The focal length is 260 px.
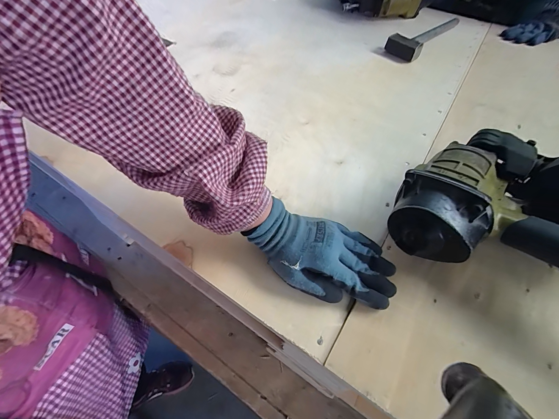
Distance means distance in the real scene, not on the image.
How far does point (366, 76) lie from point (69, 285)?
0.691 m

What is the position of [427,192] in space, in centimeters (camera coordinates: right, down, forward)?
(16.4, -1.9, 29.2)

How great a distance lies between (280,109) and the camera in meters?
0.506

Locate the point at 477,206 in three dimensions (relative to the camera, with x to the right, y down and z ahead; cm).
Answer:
(20.3, -0.3, 26.9)

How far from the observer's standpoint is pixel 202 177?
0.712ft

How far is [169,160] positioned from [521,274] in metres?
0.417

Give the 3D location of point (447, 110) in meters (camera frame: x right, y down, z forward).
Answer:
(0.348, -0.205, 0.546)

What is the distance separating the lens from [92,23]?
15.3cm

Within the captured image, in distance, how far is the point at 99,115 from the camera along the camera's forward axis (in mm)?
195

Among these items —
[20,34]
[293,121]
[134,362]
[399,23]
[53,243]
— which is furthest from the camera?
[399,23]

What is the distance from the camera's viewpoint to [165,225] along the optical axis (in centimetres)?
35.2

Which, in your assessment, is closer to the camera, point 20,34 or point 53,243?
point 20,34

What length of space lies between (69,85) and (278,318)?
0.879 ft

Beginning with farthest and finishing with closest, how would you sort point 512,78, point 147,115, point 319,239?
point 512,78, point 319,239, point 147,115

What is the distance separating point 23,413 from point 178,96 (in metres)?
0.416

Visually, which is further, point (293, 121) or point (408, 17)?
point (408, 17)

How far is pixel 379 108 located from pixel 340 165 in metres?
0.198

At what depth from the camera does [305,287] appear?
0.953 ft

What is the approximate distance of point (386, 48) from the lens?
0.666 meters

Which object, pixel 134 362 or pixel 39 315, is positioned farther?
pixel 134 362

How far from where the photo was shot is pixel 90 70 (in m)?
0.166

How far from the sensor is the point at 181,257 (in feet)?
1.064

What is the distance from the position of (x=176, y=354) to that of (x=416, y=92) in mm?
1068
